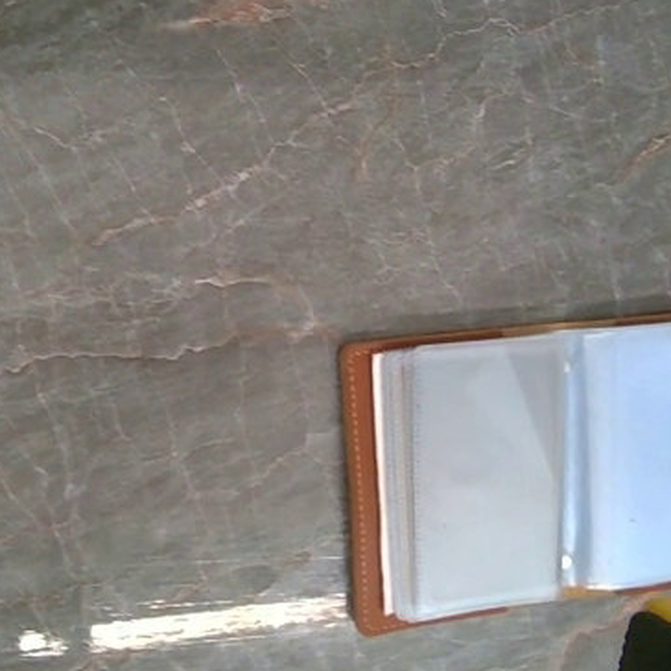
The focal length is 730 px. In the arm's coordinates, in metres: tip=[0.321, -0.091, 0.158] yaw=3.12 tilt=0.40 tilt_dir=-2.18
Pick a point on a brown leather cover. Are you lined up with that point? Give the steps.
Brown leather cover: at (369, 616)
Spot straight below the gripper: (171, 414)
Offset right in the picture ≈ 0.066 m
Offset up in the picture ≈ -0.075 m
Picture right, in the arm's axes = (cos(yaw), sin(yaw)) = (cos(3.12), sin(3.12)) = (-1.000, 0.022)
Picture up, in the arm's axes = (-sin(yaw), cos(yaw)) = (-0.022, -1.000)
Move = offset right × picture right + offset up × picture up = 0.066 × (-1.000, 0.022) + (-0.075) × (-0.022, -1.000) = (-0.064, 0.076) m
New position = tip + move = (0.321, -0.091) + (-0.064, 0.076) = (0.257, -0.015) m
Length of the move = √((-0.064)² + 0.076²) = 0.099 m
Lined up (within 0.02 m)? 0.099 ≥ 0.02, so no
